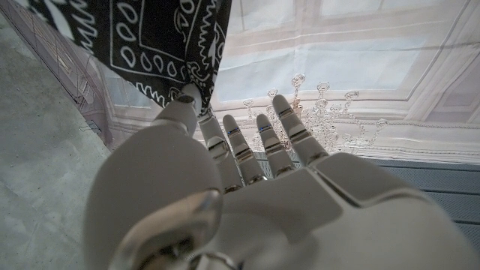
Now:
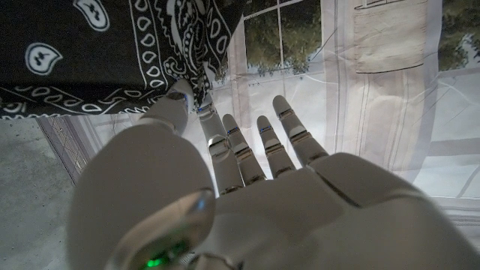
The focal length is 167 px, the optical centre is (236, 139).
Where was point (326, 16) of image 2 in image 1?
out of view
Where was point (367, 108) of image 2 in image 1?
out of view
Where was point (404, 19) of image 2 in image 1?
out of view
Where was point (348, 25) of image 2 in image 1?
out of view
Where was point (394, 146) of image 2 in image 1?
out of view
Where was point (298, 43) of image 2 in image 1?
out of view
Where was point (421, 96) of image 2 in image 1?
out of view
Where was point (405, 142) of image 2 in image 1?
out of view
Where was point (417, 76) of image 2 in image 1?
out of view
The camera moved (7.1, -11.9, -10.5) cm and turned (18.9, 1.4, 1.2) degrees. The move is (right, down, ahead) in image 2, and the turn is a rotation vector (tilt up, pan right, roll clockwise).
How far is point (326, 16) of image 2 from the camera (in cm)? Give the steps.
Match in image 1: out of view, so can't triangulate
Depth ≈ 31.1 cm
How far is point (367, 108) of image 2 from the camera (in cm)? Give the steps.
Match in image 1: out of view, so can't triangulate
Depth ≈ 32.8 cm
